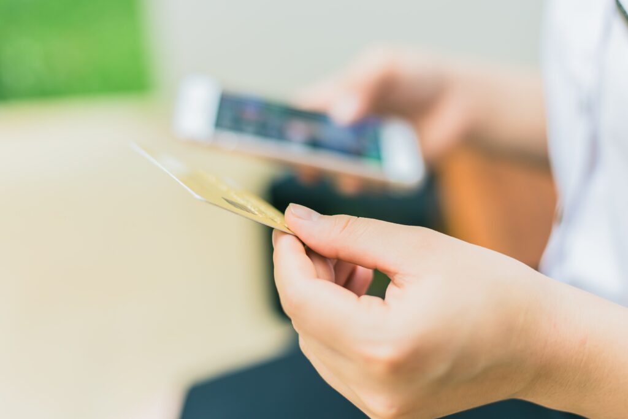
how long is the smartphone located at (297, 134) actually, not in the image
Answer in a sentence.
The physical length of the smartphone located at (297, 134) comes to roughly 14.4 cm.
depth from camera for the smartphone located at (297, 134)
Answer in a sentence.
The camera's distance to the smartphone located at (297, 134) comes out to 46.8 cm.
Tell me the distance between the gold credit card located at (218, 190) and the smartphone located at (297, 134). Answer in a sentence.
The real-world distance between the gold credit card located at (218, 190) and the smartphone located at (297, 134) is approximately 16.1 cm.
